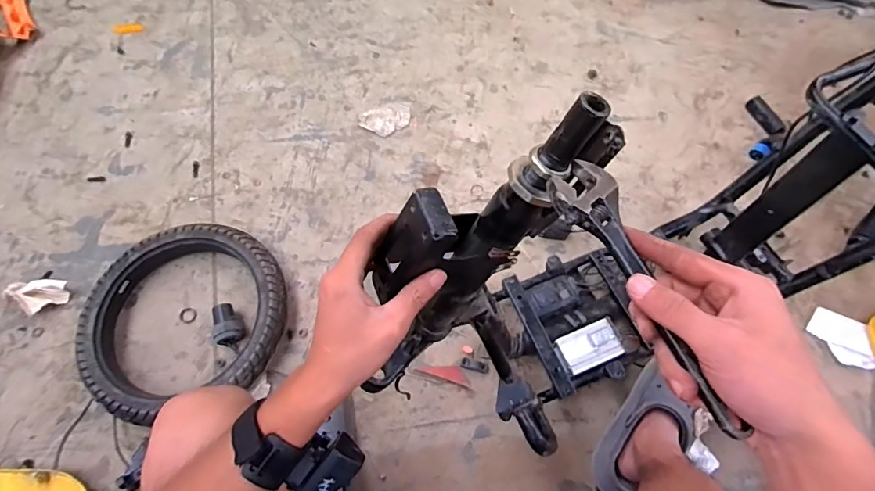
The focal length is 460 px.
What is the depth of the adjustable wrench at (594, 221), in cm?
29.8
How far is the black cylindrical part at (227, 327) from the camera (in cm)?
86.5
